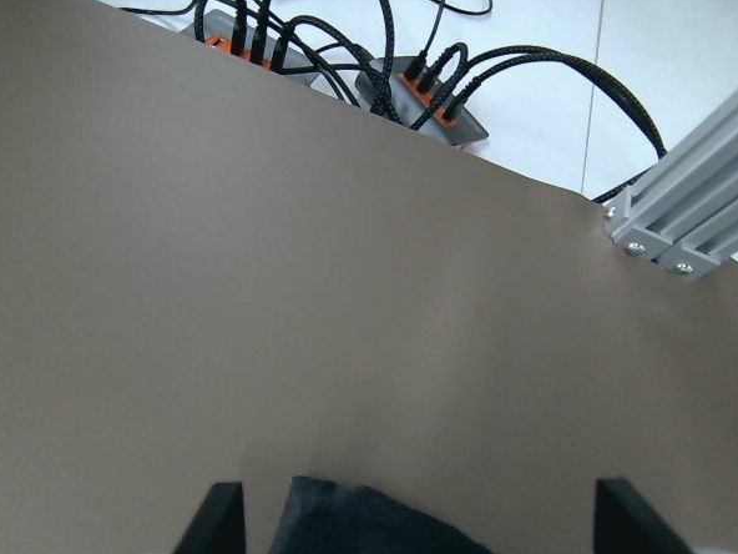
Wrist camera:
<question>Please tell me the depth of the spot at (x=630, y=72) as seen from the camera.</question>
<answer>approx. 542 millimetres</answer>
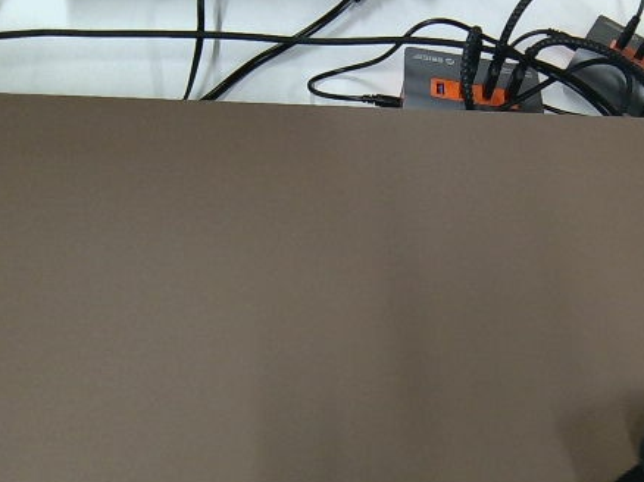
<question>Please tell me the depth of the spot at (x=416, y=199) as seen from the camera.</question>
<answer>approx. 354 millimetres</answer>
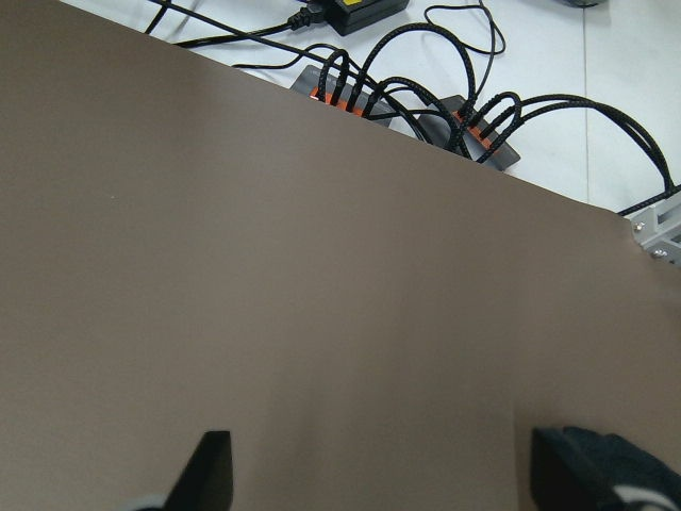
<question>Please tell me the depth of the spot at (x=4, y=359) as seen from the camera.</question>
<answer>approx. 237 millimetres</answer>
